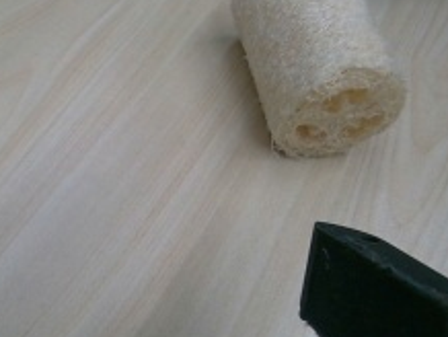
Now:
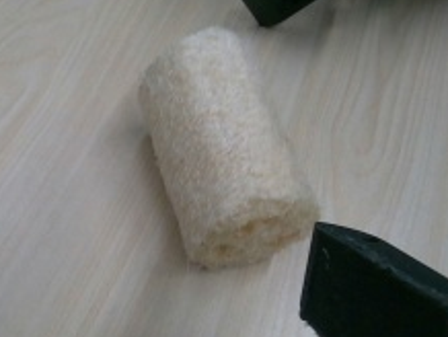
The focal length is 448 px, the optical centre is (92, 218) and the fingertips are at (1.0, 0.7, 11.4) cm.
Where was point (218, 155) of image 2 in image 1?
[315, 33]
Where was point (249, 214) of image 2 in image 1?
[341, 84]
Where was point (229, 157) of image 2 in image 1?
[325, 34]
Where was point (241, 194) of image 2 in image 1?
[336, 63]
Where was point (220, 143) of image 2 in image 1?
[318, 23]
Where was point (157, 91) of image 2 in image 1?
out of view
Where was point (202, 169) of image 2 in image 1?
[297, 47]
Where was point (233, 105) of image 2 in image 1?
out of view
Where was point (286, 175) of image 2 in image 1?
[380, 51]
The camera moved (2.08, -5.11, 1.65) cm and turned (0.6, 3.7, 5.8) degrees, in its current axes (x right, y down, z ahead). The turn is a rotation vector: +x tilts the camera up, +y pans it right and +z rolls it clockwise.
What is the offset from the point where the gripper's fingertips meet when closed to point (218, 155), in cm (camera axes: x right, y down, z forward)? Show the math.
Same point in image 1: (315, 33)
Lens distortion: small
With the camera's turn undone = (315, 33) rotated by (-0.6, -3.7, -5.8) degrees = (260, 24)
Shift in y = 24 − 155 = -131 px
Pixels from centre = 24 − 218 = -194 px
Depth = (focal length × move down − pixels from centre × move ahead) ÷ shift = (448 × (-5.11) − (-194) × 1.65) ÷ (-131) = (-2289.28 − (-320.1)) ÷ (-131) = -1969.18 ÷ (-131) = 15.0 cm
Right of the camera = (x − centre x) × depth ÷ focal length = (218 − 92) × 15.0 ÷ 448 = 4.2 cm
Down from the camera = (y − centre y) × depth ÷ focal length = (155 − 218) × 15.0 ÷ 448 = -2.1 cm
From the fingertips = (right, down, depth) − fingertips = (4.2, -2.1, 15.0) − (1.0, 0.7, 11.4) = (3.2, -2.8, 3.6) cm
Between the fingers? no
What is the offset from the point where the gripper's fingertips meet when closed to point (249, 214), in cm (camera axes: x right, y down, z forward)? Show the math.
Same point in image 1: (341, 84)
Lens distortion: small
With the camera's turn undone = (341, 84) rotated by (-0.6, -3.7, -5.8) degrees = (290, 71)
Shift in y = 71 − 214 = -143 px
Pixels from centre = 71 − 218 = -147 px
Depth = (focal length × move down − pixels from centre × move ahead) ÷ shift = (448 × (-5.11) − (-147) × 1.65) ÷ (-143) = (-2289.28 − (-242.55)) ÷ (-143) = -2046.73 ÷ (-143) = 14.3 cm
Right of the camera = (x − centre x) × depth ÷ focal length = (249 − 92) × 14.3 ÷ 448 = 5.0 cm
Down from the camera = (y − centre y) × depth ÷ focal length = (214 − 218) × 14.3 ÷ 448 = -0.1 cm
From the fingertips = (right, down, depth) − fingertips = (5.0, -0.1, 14.3) − (1.0, 0.7, 11.4) = (4.0, -0.8, 2.9) cm
Between the fingers? no
